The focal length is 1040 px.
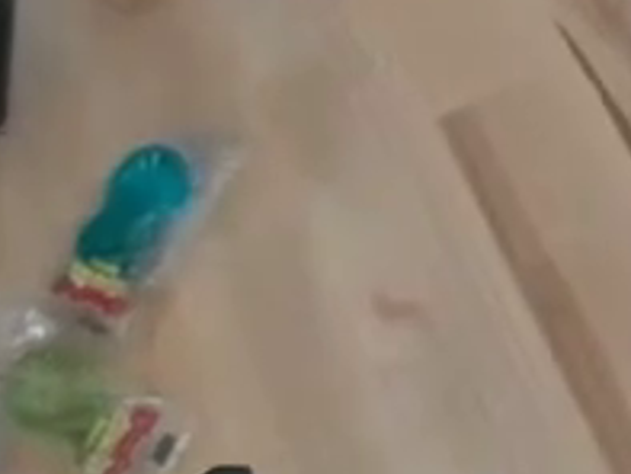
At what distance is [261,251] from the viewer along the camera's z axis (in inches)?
11.70

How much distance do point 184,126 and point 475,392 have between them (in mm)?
121

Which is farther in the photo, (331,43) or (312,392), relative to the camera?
(331,43)

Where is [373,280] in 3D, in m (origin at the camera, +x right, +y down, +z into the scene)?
(0.016, 0.012, 0.285)

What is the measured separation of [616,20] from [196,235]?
13.5cm

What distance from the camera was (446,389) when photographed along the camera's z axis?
0.877 ft

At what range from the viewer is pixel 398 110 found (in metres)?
0.306

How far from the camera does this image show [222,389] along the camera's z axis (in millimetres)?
282

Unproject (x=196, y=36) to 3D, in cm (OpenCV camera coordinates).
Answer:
(-3.6, -6.1, 33.4)

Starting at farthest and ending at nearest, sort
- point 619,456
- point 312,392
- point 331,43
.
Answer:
point 331,43, point 312,392, point 619,456

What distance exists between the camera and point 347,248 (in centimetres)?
29.1

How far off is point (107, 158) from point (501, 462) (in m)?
0.150

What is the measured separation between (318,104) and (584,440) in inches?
4.95

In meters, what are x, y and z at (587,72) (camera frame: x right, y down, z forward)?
(0.077, -0.046, 0.297)

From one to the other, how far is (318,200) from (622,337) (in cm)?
9.3

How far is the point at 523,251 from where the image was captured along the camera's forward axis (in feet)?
0.913

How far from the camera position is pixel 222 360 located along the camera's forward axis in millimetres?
286

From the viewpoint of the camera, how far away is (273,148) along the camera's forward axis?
31.0 centimetres

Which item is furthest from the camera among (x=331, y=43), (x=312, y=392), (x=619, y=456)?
(x=331, y=43)

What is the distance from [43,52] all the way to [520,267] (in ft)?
0.558

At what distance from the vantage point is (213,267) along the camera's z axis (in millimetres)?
299

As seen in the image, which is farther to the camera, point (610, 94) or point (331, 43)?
point (331, 43)
